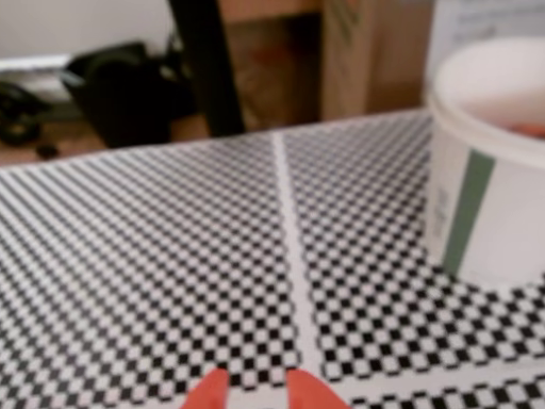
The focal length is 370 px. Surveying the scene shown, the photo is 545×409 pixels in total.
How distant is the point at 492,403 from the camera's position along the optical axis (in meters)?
0.155

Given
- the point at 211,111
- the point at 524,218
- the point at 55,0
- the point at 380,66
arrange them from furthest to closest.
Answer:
1. the point at 55,0
2. the point at 380,66
3. the point at 211,111
4. the point at 524,218

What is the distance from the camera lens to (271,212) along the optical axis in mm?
235

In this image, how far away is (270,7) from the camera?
0.863 meters

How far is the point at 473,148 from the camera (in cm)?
14.9

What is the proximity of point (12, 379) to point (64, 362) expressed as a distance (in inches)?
1.03

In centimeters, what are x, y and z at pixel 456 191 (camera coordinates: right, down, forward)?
(8.4, -0.6, 16.9)

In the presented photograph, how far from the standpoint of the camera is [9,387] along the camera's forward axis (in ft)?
0.576

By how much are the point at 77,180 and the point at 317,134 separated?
182 millimetres

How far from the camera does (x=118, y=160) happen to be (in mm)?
284

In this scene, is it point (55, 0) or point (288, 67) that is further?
point (55, 0)

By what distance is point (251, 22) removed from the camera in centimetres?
94.9

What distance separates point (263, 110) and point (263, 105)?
0.015 meters

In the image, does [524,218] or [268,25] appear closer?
[524,218]

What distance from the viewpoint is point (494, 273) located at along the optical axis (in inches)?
7.31

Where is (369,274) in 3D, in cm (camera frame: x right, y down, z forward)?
(5.3, 3.8, 20.2)

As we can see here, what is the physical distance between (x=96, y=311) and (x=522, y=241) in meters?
0.214
